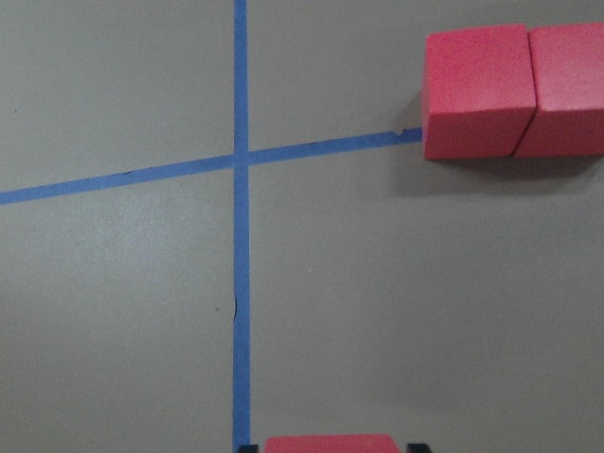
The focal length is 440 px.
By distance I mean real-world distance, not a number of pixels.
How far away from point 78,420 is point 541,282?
276 millimetres

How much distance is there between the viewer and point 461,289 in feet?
0.800

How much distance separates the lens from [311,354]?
247 millimetres

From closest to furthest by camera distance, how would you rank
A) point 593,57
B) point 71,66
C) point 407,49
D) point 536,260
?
point 593,57 < point 536,260 < point 407,49 < point 71,66

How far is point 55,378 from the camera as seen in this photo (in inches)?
10.53

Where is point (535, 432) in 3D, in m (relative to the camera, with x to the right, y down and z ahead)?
(0.117, 0.102, 0.218)

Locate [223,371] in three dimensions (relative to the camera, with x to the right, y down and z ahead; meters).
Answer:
(-0.045, 0.082, 0.252)

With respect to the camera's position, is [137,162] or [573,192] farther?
[137,162]

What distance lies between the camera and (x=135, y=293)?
275 millimetres

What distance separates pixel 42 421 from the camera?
0.261 metres

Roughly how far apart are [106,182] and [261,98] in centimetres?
12.1

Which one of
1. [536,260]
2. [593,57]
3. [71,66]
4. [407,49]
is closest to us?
[593,57]

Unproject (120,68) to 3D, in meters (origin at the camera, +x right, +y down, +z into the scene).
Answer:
(-0.136, -0.119, 0.326)

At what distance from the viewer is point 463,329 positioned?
0.238 m

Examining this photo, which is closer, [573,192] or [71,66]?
[573,192]

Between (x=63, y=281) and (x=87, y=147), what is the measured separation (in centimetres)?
9.6

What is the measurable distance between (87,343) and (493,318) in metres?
0.239

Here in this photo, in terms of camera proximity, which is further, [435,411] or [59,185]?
[59,185]

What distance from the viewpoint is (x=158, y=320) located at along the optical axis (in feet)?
0.877

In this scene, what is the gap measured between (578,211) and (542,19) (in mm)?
131

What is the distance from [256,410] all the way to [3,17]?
1.232 feet

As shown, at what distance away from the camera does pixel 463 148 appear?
0.815ft

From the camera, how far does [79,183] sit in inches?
11.92
